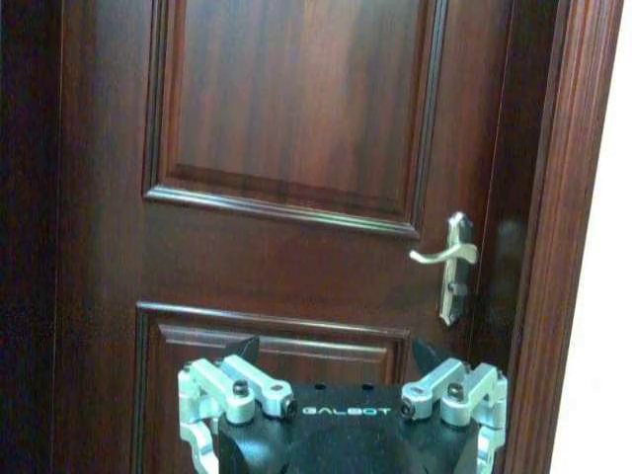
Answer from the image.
Operator: From the camera, how far is the spot at pixel <589, 82>?
[A] 253 millimeters [B] 801 millimeters [C] 450 millimeters [D] 1426 millimeters
Robot: C
Operator: From the camera, how far is the spot at pixel <219, 32>?
[A] 509 millimeters [B] 1020 millimeters
Robot: A
Operator: From the camera, how far is the spot at pixel <280, 22>?
[A] 981 millimeters [B] 515 millimeters
Robot: B
